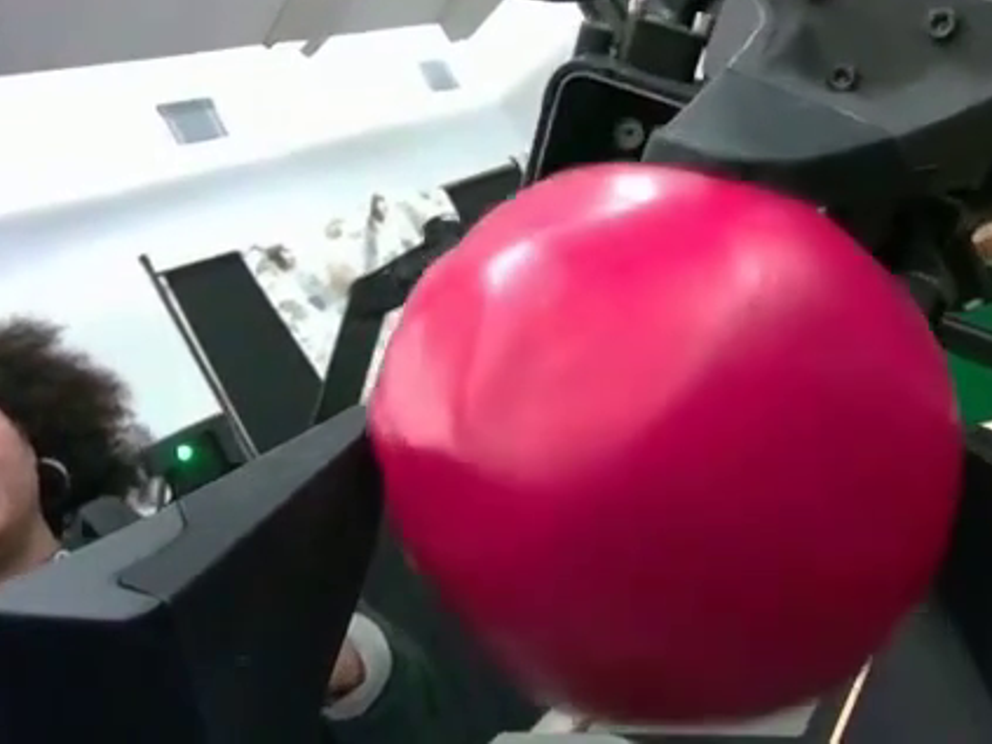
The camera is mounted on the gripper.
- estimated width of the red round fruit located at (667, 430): 2.6 inches
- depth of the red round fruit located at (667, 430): 3.1 inches
